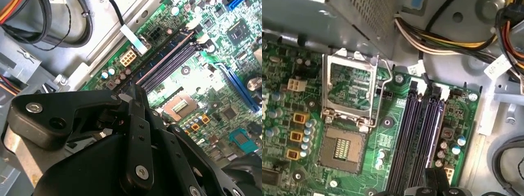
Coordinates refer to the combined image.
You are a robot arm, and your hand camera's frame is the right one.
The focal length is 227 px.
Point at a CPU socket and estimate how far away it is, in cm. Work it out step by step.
Position in the image: (347, 146)
Edge pixels: (321, 145), (362, 154)
Apparent size = √((362 - 321)² + (154 - 145)²) = 42 px
Physical size ≈ 4.2 cm
Distance from the camera = focal length · physical size / apparent size = 227 · 4.2 / 42 = 22.7 cm
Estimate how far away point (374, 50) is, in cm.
16.1
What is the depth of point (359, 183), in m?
0.227
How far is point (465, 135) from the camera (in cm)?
22.0
